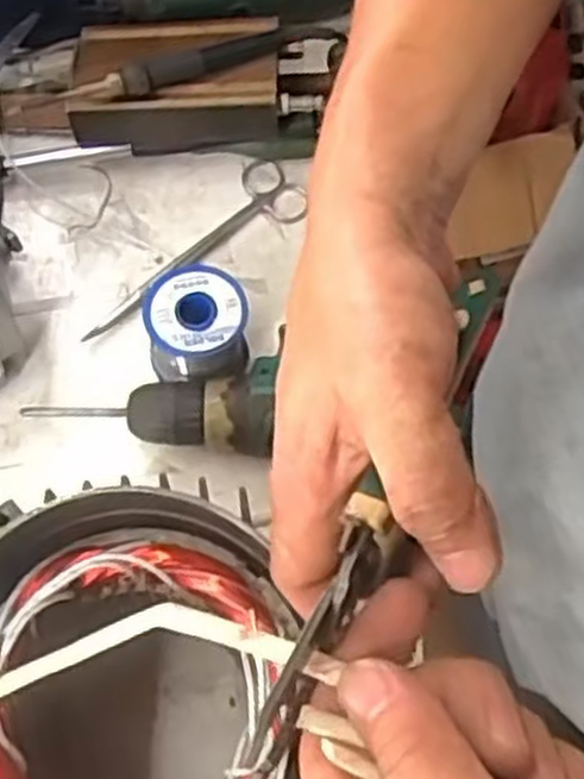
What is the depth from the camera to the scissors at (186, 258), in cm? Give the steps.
Edges: (267, 159), (90, 342)
Real size across the line of sight: about 17.8 cm
Size in pixels = sqrt((267 - 90)^2 + (342 - 159)^2) = 255 px
Focal length: about 930 px
Distance from the camera = focal length * real size / size in pixels = 930 * 17.8 / 255 = 64.9 cm
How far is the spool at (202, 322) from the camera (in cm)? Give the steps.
Edges: (195, 264), (195, 380)
Real size across the line of sight: about 7.5 cm
Size in pixels = 380 - 264 = 116 px
Distance from the camera = focal length * real size / size in pixels = 930 * 7.5 / 116 = 60.1 cm
